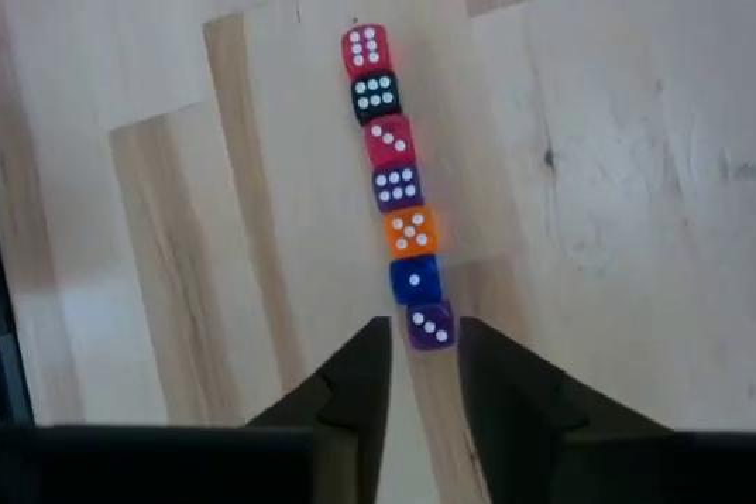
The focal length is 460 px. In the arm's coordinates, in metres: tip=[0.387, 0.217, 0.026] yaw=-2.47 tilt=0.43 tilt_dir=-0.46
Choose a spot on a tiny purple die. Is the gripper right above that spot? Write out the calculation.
Tiny purple die: at (432, 336)
Where the gripper would land: (434, 322)
Offset right in the picture ≈ -0.001 m
Offset up in the picture ≈ -0.004 m
Picture right, in the arm's axes = (cos(yaw), sin(yaw)) = (cos(-2.47), sin(-2.47)) = (-0.783, -0.622)
Picture up, in the arm's axes = (-sin(yaw), cos(yaw)) = (0.622, -0.783)
Move = offset right × picture right + offset up × picture up = -0.001 × (-0.783, -0.622) + (-0.004) × (0.622, -0.783) = (-0.002, 0.004) m
Target = tip + move = (0.387, 0.217) + (-0.002, 0.004) = (0.385, 0.221) m
Distance to move = √((-0.002)² + 0.004²) = 0.004 m
Lined up (within 0.02 m)? 0.004 < 0.02, so yes
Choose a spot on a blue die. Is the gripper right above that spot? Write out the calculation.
Blue die: at (413, 270)
Where the gripper would land: (434, 322)
Offset right in the picture ≈ -0.006 m
Offset up in the picture ≈ 0.014 m
Picture right, in the arm's axes = (cos(yaw), sin(yaw)) = (cos(-2.47), sin(-2.47)) = (-0.783, -0.622)
Picture up, in the arm's axes = (-sin(yaw), cos(yaw)) = (0.622, -0.783)
Move = offset right × picture right + offset up × picture up = -0.006 × (-0.783, -0.622) + 0.014 × (0.622, -0.783) = (0.013, -0.007) m
Target = tip + move = (0.387, 0.217) + (0.013, -0.007) = (0.400, 0.210) m
Distance to move = √(0.013² + (-0.007)²) = 0.015 m
Lined up (within 0.02 m)? 0.015 < 0.02, so yes
